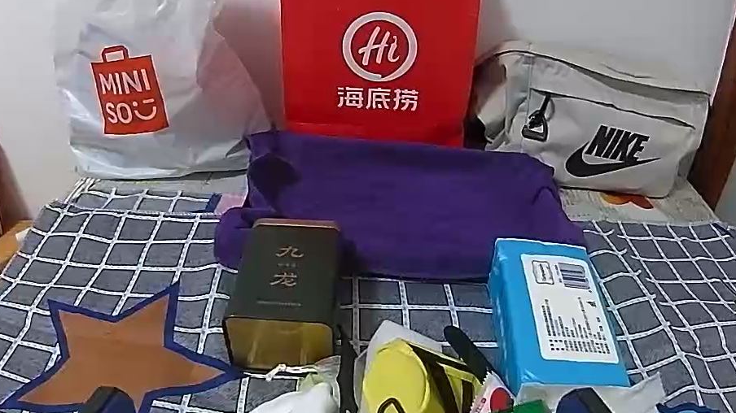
Q1. Would the dark tin at (286, 291) turn out narrow enough for fingers spreading to 4.1 centimeters?
(A) Yes
(B) No
A1. (B) No

Q2. Which horizontal direction does the folded purple towel at (403, 205) take toward the grey Nike bag at (595, 128) in this image, right or left?
(A) left
(B) right
A2. (B) right

Q3. Going from the grey Nike bag at (595, 128) to the brown star at (110, 350), what are the camera-frame left/right, up/down and forward/back distances?
(A) right 51.4 centimeters, down 23.9 centimeters and back 19.0 centimeters
(B) right 51.4 centimeters, up 23.9 centimeters and back 19.0 centimeters
(C) left 51.4 centimeters, down 23.9 centimeters and back 19.0 centimeters
(D) left 51.4 centimeters, up 23.9 centimeters and back 19.0 centimeters
A3. (C) left 51.4 centimeters, down 23.9 centimeters and back 19.0 centimeters

Q4. Which horizontal direction does the Miniso plastic bag at (138, 50) take toward the red paper bag at (378, 33) in this image, right or left?
(A) left
(B) right
A4. (B) right

Q5. I'm trying to figure out the layout here. Is the blue tissue pack at (555, 310) on the left or the right of the dark tin at (286, 291) in the photo?
(A) right
(B) left
A5. (A) right

Q6. So to get the folded purple towel at (403, 205) to the blue tissue pack at (555, 310), are we moving it closer to the camera or farther from the camera?
(A) closer
(B) farther
A6. (A) closer

